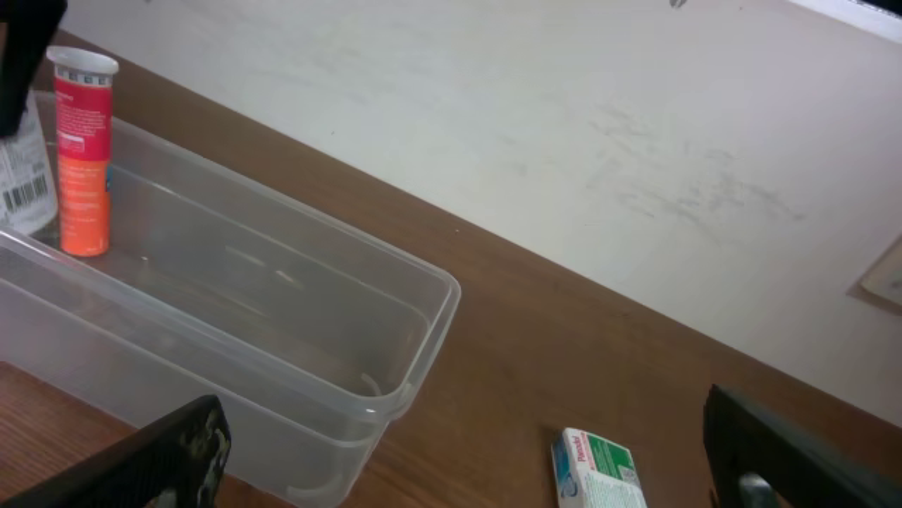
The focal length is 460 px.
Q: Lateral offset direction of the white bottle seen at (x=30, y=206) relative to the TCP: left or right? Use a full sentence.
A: The side of the gripper that the white bottle seen at (x=30, y=206) is on is the left.
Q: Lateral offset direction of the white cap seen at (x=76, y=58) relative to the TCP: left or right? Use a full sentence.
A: The side of the gripper that the white cap seen at (x=76, y=58) is on is the left.
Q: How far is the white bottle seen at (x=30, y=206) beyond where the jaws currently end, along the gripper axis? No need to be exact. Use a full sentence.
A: Depth-wise, along the approach, the white bottle seen at (x=30, y=206) lies in front of the fingers by 7 inches.
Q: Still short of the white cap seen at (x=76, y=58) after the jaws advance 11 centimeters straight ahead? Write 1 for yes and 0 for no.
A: 1
